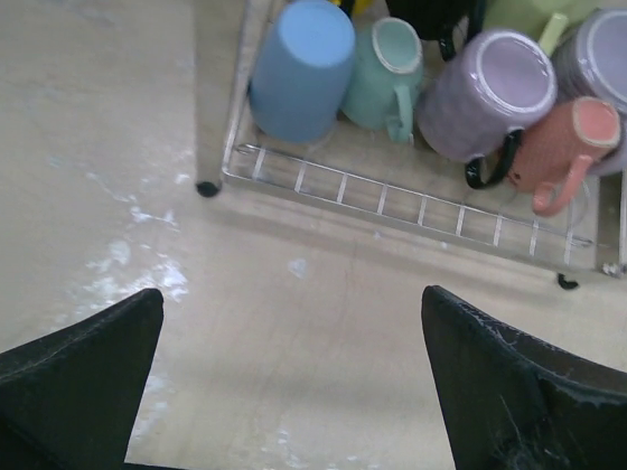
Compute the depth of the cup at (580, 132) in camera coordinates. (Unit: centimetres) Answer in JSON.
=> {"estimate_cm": 33.5}
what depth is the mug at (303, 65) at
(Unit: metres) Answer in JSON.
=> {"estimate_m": 0.283}
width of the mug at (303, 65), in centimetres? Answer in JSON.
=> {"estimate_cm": 6.7}
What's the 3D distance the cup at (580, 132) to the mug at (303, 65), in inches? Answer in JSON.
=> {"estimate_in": 8.7}
